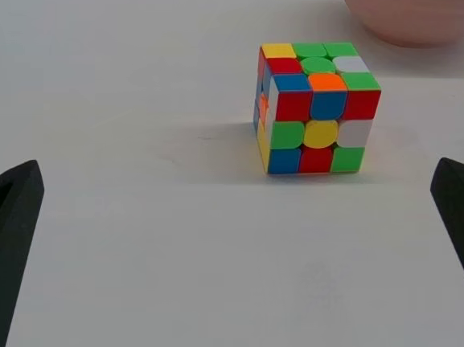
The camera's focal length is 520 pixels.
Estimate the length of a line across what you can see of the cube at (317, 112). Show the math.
Real size ≈ 7.5 cm
Edges: (317, 42), (317, 173)
Apparent size = 173 - 42 = 131 px
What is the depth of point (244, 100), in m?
0.36
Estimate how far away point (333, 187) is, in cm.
29.3
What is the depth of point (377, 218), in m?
0.28
